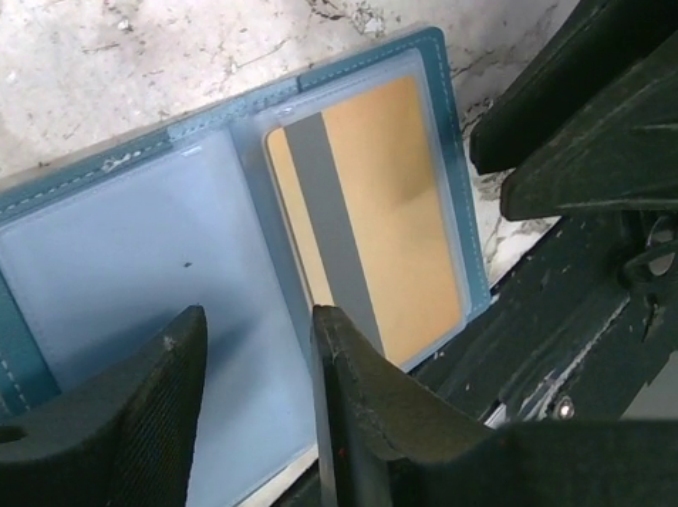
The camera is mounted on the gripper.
How much approach distance remains between the fingertips and the gold credit card at (351,162)? 0.048 meters
Right or left: which way to slide the gripper toward the gold credit card at (351,162)? right
